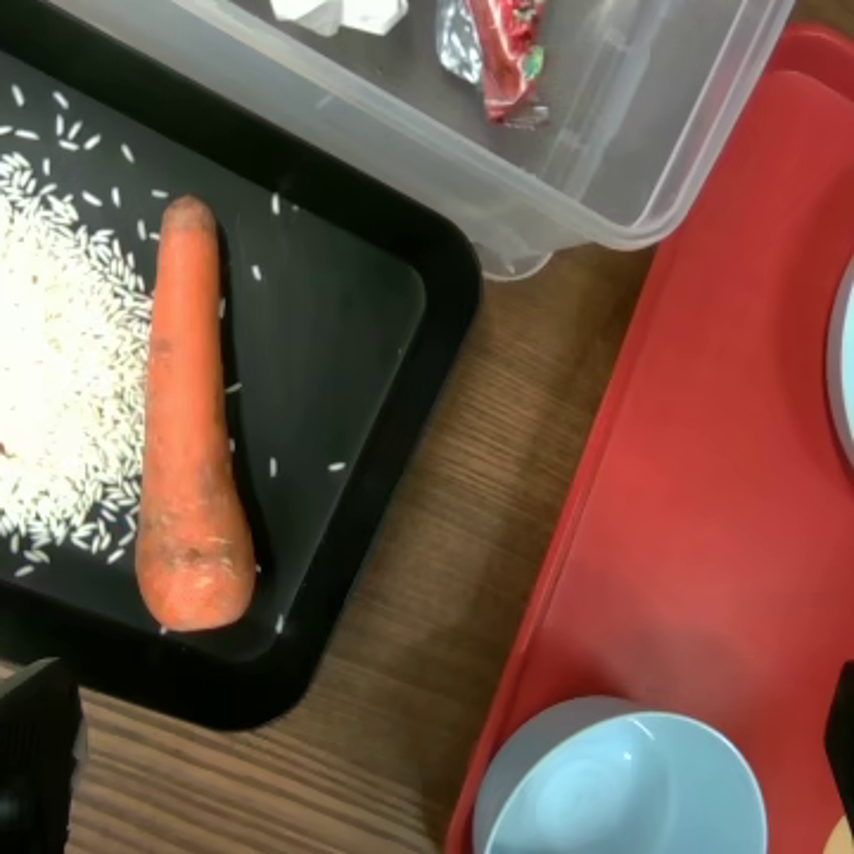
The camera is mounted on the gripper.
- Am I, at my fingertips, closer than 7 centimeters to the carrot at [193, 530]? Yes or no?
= no
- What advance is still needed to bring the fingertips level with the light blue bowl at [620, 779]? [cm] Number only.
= 16.0
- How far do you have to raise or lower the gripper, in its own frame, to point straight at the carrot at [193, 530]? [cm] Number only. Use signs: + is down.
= 6.6
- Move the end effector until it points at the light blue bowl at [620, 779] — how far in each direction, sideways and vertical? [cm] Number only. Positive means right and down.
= 6.9, 20.9
